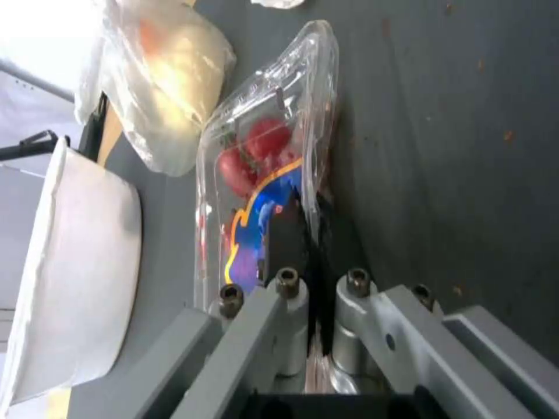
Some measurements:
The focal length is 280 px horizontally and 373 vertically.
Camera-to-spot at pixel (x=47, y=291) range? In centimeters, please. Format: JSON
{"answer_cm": 24.9}
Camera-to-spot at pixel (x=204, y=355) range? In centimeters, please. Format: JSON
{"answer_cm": 7.5}
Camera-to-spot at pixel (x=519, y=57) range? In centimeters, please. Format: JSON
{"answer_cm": 9.8}
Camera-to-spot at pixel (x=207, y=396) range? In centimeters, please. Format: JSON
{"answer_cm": 5.5}
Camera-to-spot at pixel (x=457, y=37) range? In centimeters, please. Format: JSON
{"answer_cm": 11.3}
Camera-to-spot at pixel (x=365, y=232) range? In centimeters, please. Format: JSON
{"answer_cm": 12.8}
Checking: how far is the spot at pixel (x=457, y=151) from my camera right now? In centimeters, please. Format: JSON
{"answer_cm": 10.6}
